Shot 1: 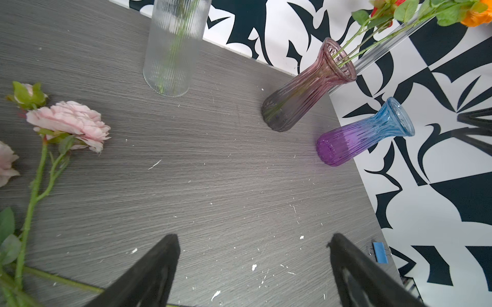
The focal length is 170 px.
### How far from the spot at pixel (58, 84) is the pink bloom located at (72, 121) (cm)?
11.1 cm

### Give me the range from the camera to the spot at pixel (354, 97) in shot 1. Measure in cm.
74.4 cm

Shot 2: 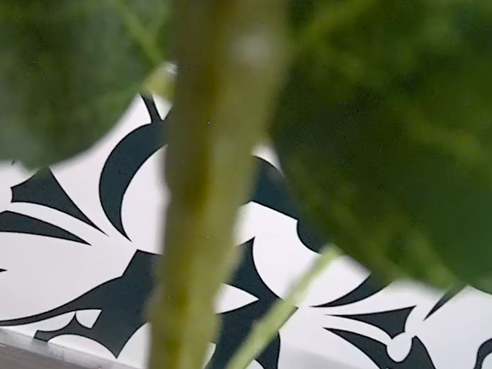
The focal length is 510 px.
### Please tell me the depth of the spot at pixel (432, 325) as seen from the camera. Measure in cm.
74.1 cm

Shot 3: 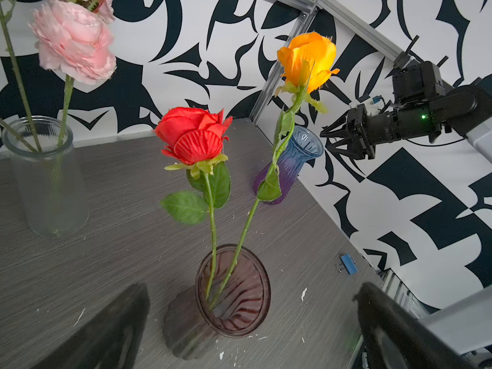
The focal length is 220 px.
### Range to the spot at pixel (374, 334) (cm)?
8.5 cm

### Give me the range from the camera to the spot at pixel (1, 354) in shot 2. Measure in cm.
56.7 cm

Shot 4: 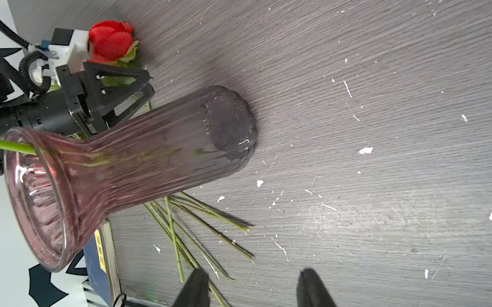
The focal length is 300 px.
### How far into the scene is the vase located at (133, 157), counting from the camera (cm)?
23.9 cm

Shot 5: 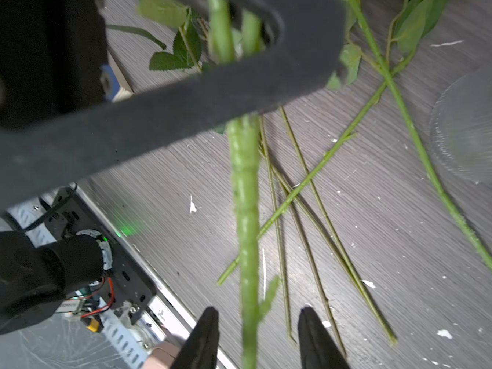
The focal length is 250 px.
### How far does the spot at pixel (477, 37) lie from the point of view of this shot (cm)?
19.1 cm

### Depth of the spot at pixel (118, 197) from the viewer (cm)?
34.4 cm

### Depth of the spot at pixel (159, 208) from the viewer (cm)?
32.1 cm

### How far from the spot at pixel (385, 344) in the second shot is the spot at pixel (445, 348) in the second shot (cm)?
8.7 cm

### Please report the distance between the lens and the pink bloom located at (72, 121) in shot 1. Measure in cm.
20.4 cm

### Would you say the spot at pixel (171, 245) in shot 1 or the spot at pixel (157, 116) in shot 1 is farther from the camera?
the spot at pixel (157, 116) in shot 1

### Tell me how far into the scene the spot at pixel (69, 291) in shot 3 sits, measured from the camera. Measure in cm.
37.4 cm

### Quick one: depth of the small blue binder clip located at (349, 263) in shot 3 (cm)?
65.4 cm

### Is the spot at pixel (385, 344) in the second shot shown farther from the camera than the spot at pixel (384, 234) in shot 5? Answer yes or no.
yes

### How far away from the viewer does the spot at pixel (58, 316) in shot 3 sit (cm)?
35.3 cm

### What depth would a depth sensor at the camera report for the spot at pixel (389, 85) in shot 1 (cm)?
64.2 cm

